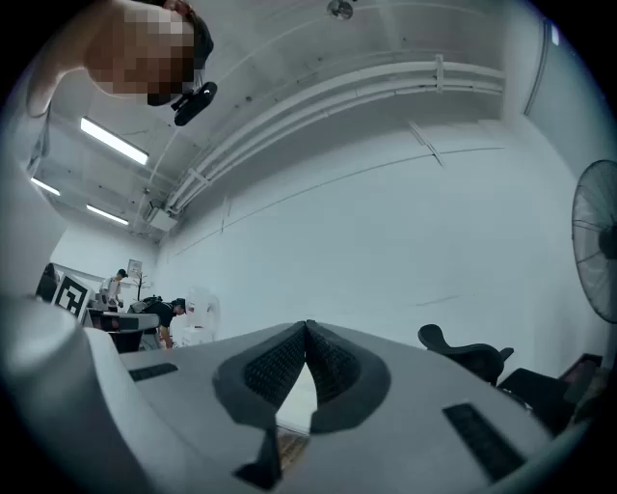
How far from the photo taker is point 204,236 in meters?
1.994

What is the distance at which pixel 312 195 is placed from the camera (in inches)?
49.91

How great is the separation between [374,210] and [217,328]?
190.8cm

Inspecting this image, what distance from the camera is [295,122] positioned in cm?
117.5

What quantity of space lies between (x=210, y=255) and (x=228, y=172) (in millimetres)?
1689

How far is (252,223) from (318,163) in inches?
37.47

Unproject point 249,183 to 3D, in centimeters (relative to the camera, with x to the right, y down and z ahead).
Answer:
(-82.3, -89.0, 184.5)

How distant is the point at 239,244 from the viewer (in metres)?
1.524

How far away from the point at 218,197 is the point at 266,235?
5.295 feet

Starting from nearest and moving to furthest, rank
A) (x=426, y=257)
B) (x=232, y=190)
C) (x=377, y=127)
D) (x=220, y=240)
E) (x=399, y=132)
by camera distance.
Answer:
(x=426, y=257), (x=399, y=132), (x=377, y=127), (x=220, y=240), (x=232, y=190)

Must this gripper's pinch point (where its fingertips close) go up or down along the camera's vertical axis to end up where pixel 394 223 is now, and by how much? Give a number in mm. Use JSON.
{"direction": "up", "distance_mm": 218}

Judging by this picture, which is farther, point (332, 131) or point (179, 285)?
point (179, 285)

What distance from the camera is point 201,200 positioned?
8.668 ft

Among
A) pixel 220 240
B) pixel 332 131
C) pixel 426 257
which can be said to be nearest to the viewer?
pixel 426 257

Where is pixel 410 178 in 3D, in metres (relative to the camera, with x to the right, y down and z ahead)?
(0.776, -0.533, 0.917)

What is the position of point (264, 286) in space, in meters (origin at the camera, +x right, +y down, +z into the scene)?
(-0.379, 0.330, 1.208)

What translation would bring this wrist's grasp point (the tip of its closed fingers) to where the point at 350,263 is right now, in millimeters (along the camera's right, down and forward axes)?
(287, 54, 843)

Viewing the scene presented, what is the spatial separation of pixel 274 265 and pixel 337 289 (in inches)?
22.94

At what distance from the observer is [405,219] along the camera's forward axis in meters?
0.864

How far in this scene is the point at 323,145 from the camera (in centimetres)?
143.2

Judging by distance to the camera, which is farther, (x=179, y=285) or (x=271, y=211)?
(x=179, y=285)

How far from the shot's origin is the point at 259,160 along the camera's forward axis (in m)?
1.945

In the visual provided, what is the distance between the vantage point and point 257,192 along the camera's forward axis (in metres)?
1.670

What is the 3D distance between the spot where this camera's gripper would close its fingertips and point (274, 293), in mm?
1118

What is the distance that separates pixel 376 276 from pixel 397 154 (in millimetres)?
1046

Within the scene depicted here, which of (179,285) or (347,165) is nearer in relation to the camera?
(347,165)

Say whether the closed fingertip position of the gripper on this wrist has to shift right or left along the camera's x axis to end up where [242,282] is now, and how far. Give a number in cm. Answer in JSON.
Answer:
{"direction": "left", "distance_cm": 64.2}
